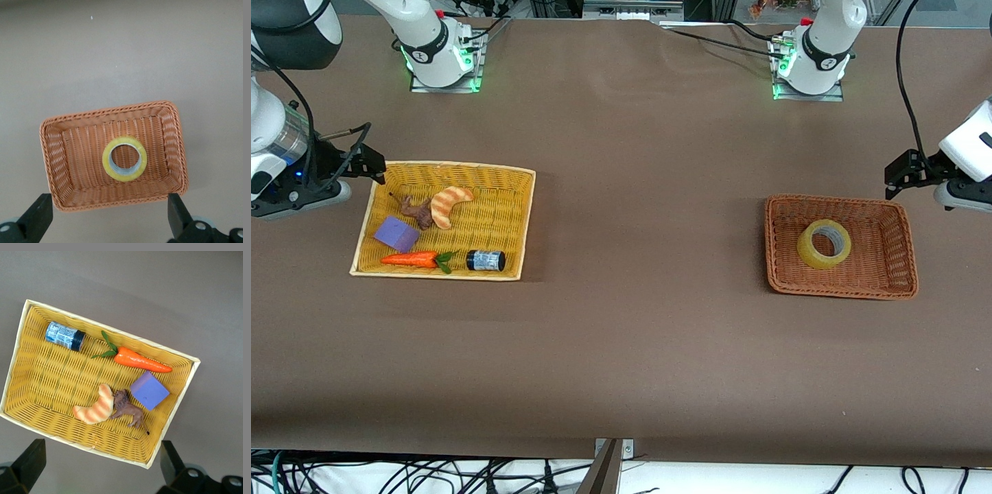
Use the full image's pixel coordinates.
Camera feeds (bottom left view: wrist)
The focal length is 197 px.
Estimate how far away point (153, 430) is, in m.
0.493
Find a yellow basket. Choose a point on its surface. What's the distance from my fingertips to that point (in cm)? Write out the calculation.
Where the fingertips would meet: at (105, 444), depth ≈ 16.4 cm
Yellow basket: at (11, 377), depth ≈ 44.0 cm
Ahead = object depth − fingertip depth = 44.0 − 16.4 = 27.6 cm
Right of the fingertips ≈ -23.1 cm
Down from the fingertips ≈ -5.0 cm
Distance = √(ahead² + right² + down²) = √(27.6² + (-23.1)² + (-5.0)²) = 36.3 cm
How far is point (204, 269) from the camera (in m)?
0.443
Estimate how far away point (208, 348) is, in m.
0.479
